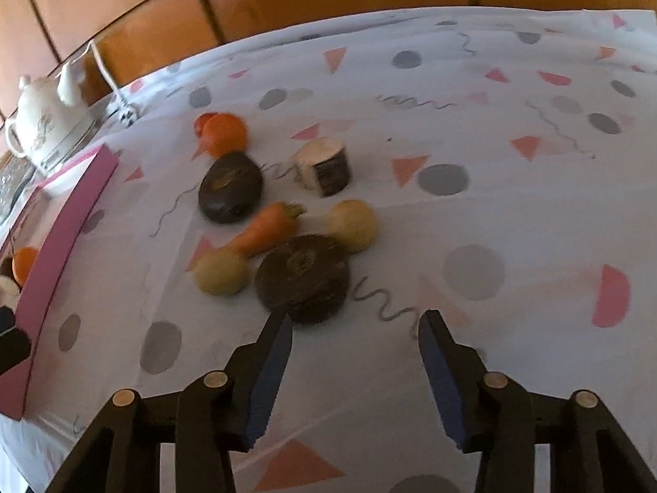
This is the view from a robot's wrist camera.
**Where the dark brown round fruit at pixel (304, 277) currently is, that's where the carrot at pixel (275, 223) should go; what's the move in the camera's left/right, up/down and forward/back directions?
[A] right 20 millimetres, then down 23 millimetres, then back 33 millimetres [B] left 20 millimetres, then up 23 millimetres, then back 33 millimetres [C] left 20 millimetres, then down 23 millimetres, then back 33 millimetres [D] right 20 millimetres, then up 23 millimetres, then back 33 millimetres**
[A] right 20 millimetres, then down 23 millimetres, then back 33 millimetres

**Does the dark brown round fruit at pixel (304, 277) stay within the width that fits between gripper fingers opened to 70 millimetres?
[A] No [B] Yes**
[B] Yes

